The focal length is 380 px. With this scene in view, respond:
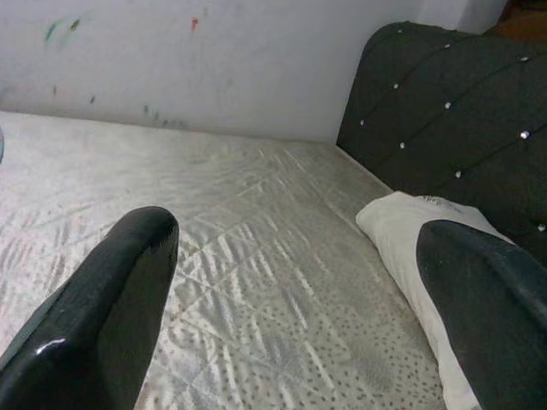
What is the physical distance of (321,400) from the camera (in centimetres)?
55.0

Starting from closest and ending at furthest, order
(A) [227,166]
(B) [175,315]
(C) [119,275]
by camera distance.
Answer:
(C) [119,275], (B) [175,315], (A) [227,166]

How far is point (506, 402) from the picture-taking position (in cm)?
6.8

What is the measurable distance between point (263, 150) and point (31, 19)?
829mm

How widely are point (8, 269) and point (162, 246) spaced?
694 mm

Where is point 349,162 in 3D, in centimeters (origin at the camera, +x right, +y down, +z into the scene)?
(30.7, -17.1, 152.5)

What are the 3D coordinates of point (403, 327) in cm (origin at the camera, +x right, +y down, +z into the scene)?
(25.4, 23.9, 73.7)

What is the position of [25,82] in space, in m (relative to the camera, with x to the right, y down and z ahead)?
(-0.797, -0.393, 1.225)

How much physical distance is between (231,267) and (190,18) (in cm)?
94.1

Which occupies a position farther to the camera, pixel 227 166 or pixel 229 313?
pixel 227 166

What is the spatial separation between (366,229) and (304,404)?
55.2 centimetres

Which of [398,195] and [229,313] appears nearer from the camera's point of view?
[229,313]

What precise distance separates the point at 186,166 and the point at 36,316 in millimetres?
1133

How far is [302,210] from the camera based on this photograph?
107.4 cm

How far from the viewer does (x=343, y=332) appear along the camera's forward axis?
68.4cm

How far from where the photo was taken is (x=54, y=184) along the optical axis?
2.942ft

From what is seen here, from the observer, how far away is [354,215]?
44.46 inches

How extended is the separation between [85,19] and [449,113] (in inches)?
45.99

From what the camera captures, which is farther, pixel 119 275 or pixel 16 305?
pixel 16 305

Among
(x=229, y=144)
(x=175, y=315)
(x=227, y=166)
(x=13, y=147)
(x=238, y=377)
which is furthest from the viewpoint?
(x=229, y=144)

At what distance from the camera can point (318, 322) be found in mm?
693

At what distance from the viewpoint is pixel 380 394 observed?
583 millimetres

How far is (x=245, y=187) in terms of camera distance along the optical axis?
1125 millimetres
